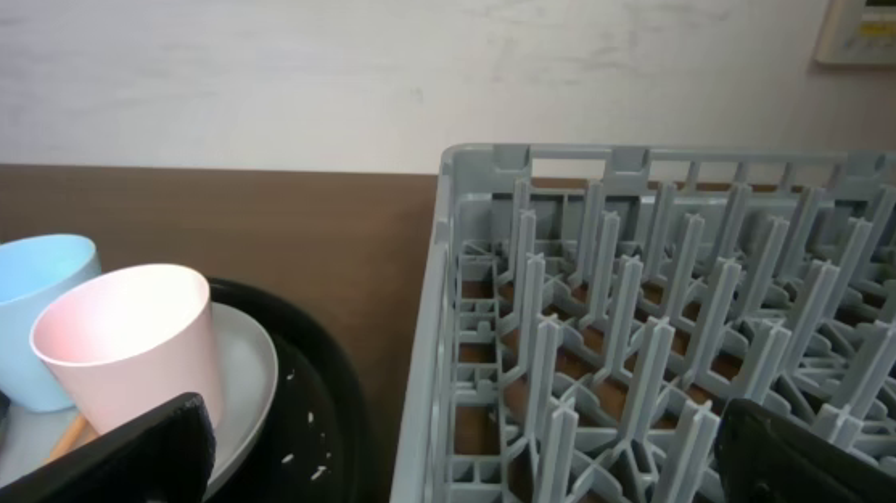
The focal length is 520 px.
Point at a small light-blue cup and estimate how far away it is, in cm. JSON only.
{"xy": [5, 282], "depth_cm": 30.2}
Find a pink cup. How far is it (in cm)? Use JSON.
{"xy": [124, 335], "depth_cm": 28.3}
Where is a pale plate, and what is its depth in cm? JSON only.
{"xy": [248, 362], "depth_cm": 33.3}
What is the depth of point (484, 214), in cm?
44.8
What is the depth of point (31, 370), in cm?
27.7
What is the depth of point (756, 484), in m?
0.082
